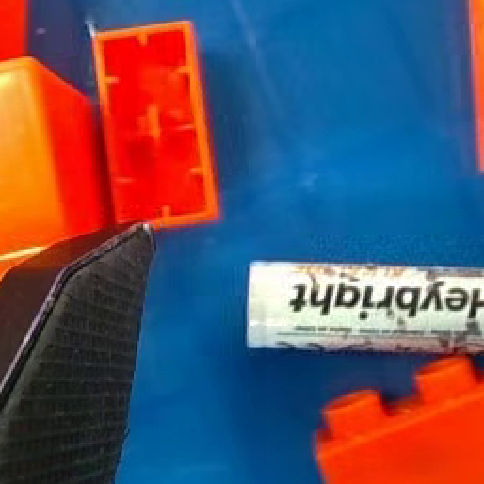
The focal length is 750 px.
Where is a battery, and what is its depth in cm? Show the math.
Location: (304, 307)
Opposite edges: (399, 350), (402, 265)
Span in the image = √((402 − 399)² + (350 − 265)²) = 85 px
Real span ≈ 1.3 cm
Distance = focal length × real span / span in the image = 750 × 1.3 / 85 = 11.5 cm
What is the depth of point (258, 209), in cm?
12.7
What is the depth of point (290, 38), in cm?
12.9
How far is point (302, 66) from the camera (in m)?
0.129
